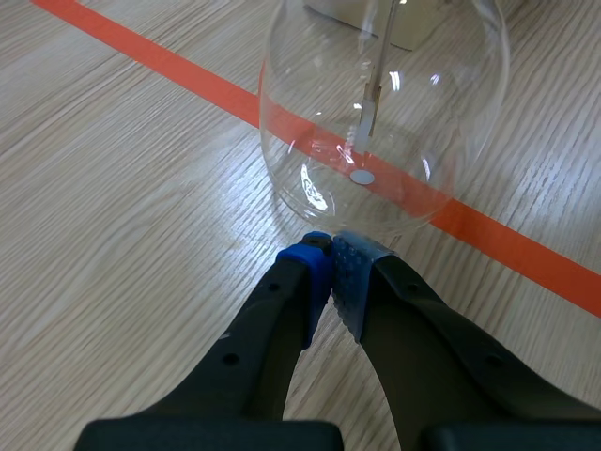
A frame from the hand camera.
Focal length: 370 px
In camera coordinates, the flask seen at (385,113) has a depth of 21cm.
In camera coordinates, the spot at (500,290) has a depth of 16cm.
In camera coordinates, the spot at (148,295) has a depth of 16cm.
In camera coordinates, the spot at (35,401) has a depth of 14cm.
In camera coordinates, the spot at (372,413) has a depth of 14cm.
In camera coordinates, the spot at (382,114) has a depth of 21cm.
